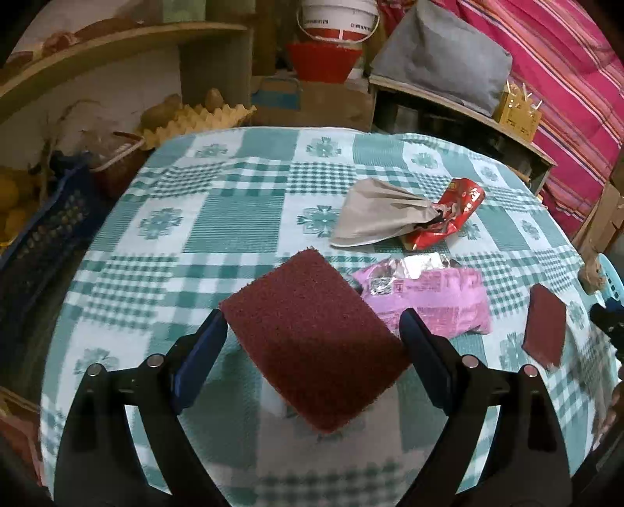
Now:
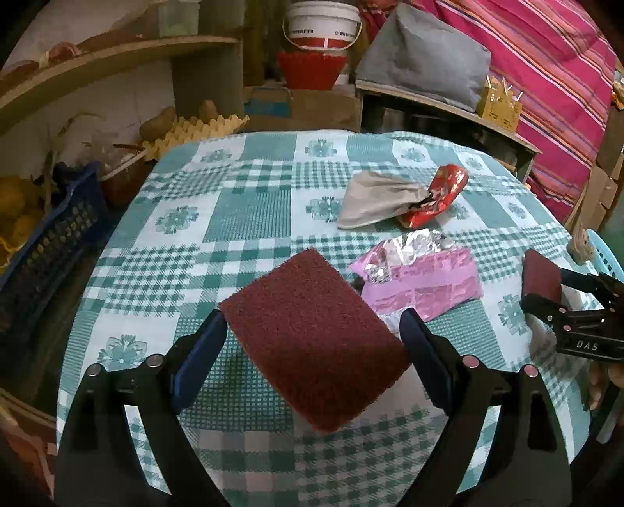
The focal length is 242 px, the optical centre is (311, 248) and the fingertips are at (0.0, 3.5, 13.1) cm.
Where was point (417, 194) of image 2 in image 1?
[424, 213]
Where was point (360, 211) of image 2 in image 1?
[357, 230]
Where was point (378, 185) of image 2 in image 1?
[381, 197]
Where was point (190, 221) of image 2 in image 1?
[172, 226]
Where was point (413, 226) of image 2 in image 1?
[418, 248]
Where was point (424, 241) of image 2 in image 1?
[429, 263]
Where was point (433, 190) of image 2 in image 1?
[443, 206]
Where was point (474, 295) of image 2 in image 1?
[480, 326]
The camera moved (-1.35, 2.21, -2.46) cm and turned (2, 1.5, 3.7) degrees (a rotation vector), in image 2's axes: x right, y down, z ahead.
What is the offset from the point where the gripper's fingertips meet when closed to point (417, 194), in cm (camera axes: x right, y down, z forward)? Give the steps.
Match in image 1: (424, 213)
Lens distortion: too large to triangulate
Estimated depth ≈ 20.0 cm
Right of the camera ≈ 9.5 cm
Down from the camera ≈ -4.9 cm
Offset = (right, down, depth) - fingertips = (9.5, -4.9, 20.0) - (0.0, 3.5, 13.1) = (9.5, -8.4, 6.9) cm
Would the fingertips close on that exact spot? no
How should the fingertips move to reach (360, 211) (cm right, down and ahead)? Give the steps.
Match in image 1: (357, 230)
Lens distortion: small
Corrected for the turn = (357, 230) rotated by (-2, -1.5, -3.7) degrees = (349, 236)
Shift in y = 236 - 211 = 25 px
Pixels from centre = 236 - 248 = -12 px
Depth = (focal length · move down - pixels from centre · move ahead) / shift = (242 · 2.21 - (-12) · (-2.46)) / 25 = (534.82 - 29.52) / 25 = 505.3 / 25 = 20.2 cm
Right of the camera = (x - centre x) · depth / focal length = (360 - 311) · 20.2 / 242 = 4.1 cm
Down from the camera = (y - centre y) · depth / focal length = (211 - 248) · 20.2 / 242 = -3.1 cm
Offset = (right, down, depth) - fingertips = (4.1, -3.1, 20.2) - (0.0, 3.5, 13.1) = (4.1, -6.6, 7.1) cm
Would the fingertips close on that exact spot? no
